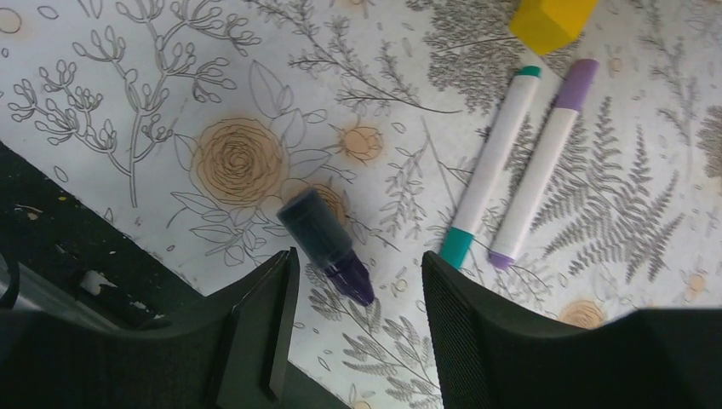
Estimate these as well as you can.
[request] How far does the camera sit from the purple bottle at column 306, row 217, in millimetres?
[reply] 152
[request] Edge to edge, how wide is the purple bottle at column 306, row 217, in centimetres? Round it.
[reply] 2
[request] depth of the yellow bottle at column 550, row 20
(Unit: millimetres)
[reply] 172
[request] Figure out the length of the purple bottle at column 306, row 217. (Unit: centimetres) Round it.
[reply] 6
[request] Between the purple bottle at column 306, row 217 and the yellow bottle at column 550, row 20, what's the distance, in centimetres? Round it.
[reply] 15
